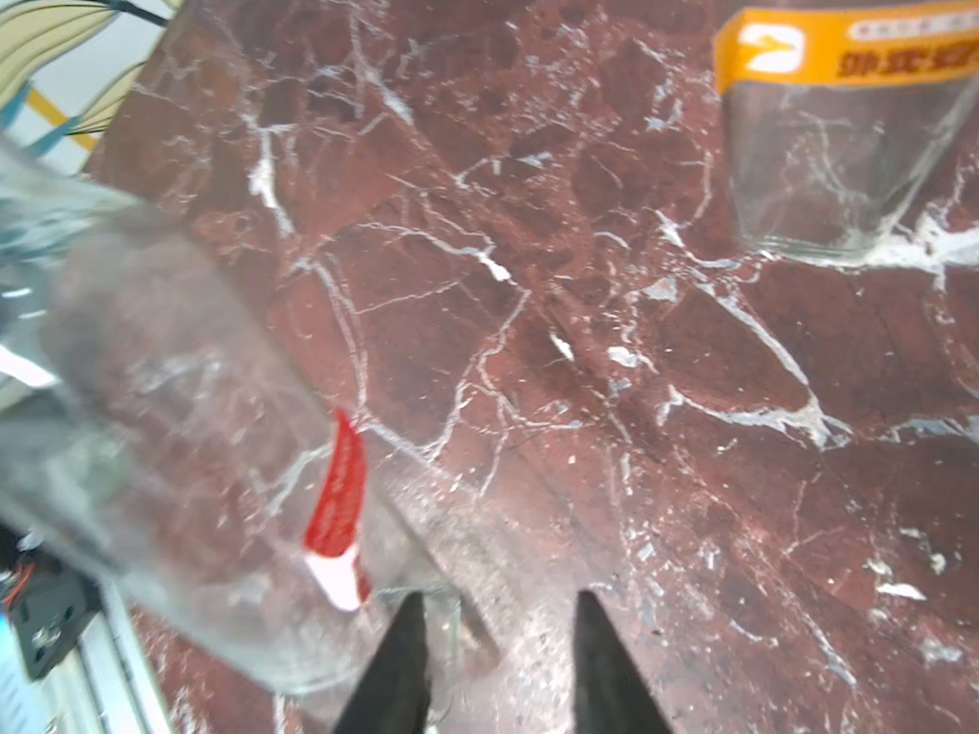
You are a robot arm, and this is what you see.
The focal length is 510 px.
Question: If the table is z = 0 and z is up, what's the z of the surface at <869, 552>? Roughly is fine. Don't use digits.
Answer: Zero centimetres.

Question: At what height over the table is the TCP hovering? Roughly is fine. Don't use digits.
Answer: Thirteen centimetres.

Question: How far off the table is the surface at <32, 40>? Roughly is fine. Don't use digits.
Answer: Four centimetres.

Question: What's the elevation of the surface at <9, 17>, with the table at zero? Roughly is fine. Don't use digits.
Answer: Six centimetres.

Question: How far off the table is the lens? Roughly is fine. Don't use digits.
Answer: Twenty-three centimetres.

